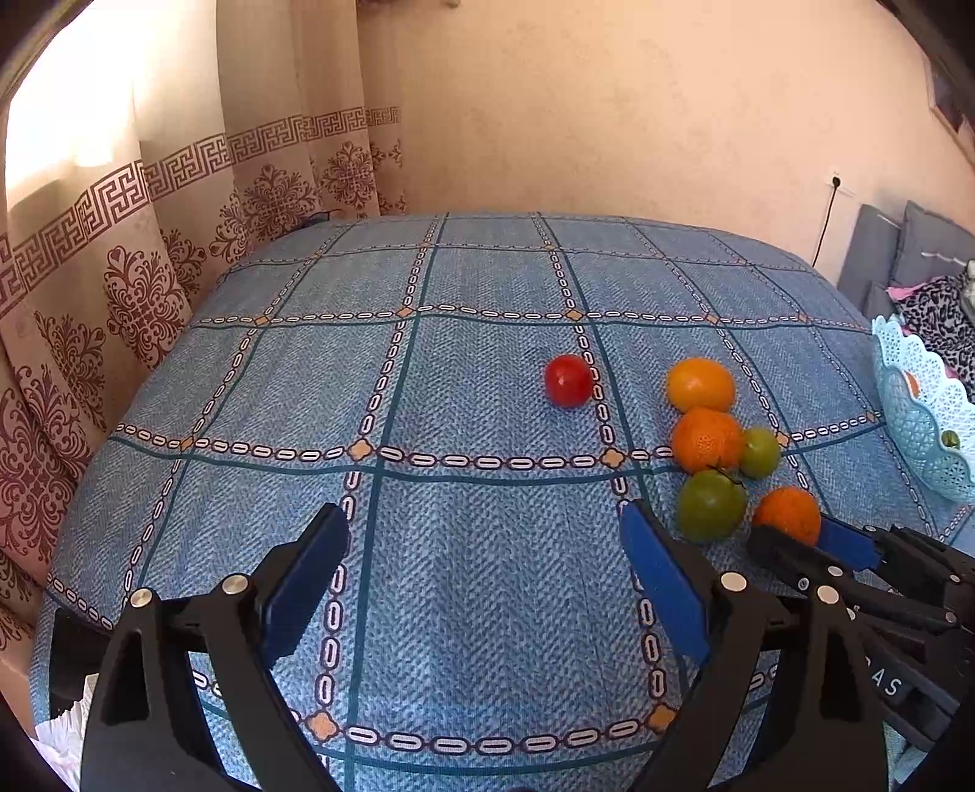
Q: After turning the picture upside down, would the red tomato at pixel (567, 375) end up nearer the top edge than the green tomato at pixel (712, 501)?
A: No
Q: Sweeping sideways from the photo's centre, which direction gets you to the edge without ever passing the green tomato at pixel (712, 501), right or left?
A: Left
